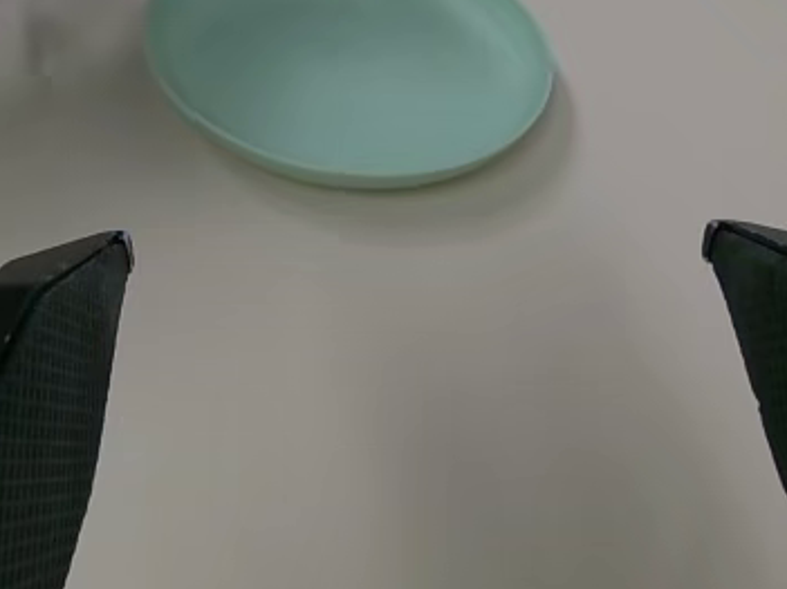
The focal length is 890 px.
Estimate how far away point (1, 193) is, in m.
0.338
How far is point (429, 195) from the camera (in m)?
0.361
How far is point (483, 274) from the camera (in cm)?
33.5
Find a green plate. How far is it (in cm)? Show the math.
Pixel: (371, 61)
Endpoints: (149, 57), (550, 57)
Size in the image = 550 − 149 = 401 px
True size ≈ 18.4 cm
Depth = focal length × true size / size in the image = 890 × 18.4 / 401 = 40.8 cm
